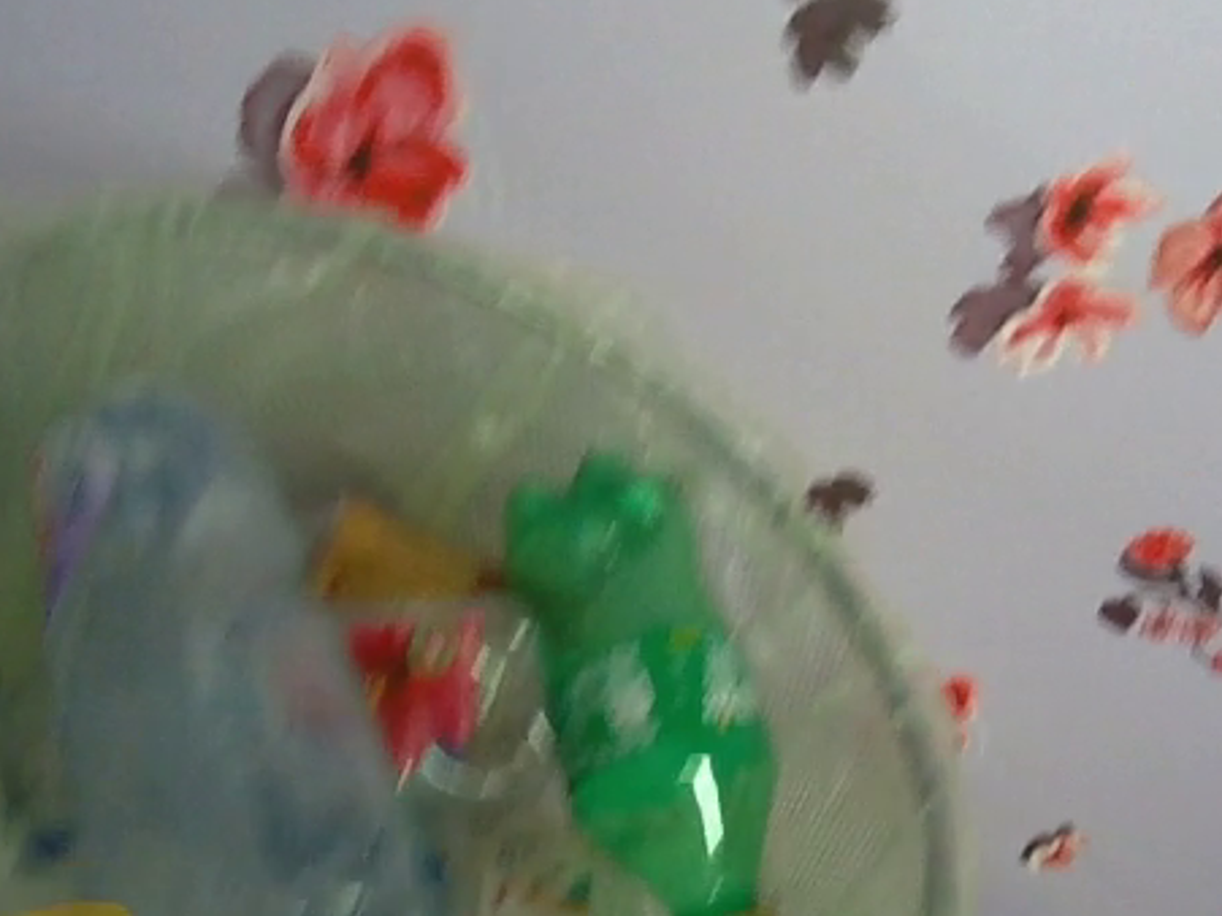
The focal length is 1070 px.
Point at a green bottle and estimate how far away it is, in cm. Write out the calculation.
Pixel: (648, 692)
Endpoints: (560, 756), (758, 700)
Span in the image = sqrt((758 - 560)**2 + (756 - 700)**2) = 206 px
Physical span ~ 5.7 cm
Depth = focal length * physical span / span in the image = 1070 * 5.7 / 206 = 29.6 cm
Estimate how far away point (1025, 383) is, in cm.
48.6
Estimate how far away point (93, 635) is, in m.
0.207
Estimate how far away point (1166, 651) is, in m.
0.583
